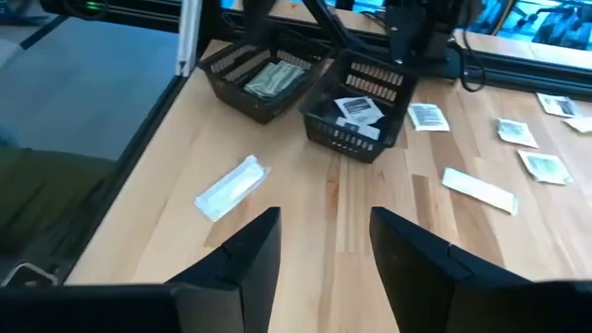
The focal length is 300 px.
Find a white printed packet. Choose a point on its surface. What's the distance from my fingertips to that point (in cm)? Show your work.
Where the fingertips would meet: pixel (331, 217), depth: about 10.9 cm
White printed packet: pixel (225, 194), depth: about 32.1 cm
Forward = object depth - fingertip depth = 32.1 - 10.9 = 21.2 cm
Right of the fingertips: about -9.3 cm
Down from the fingertips: about 1.2 cm
Total distance = sqrt(forward^2 + right^2 + down^2) = sqrt(21.2^2 + (-9.3)^2 + 1.2^2) = 23.2 cm
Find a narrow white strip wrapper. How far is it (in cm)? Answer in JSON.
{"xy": [457, 180], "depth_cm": 36.6}
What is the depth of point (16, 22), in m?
1.884
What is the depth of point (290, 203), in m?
0.324
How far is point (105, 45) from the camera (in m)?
1.827
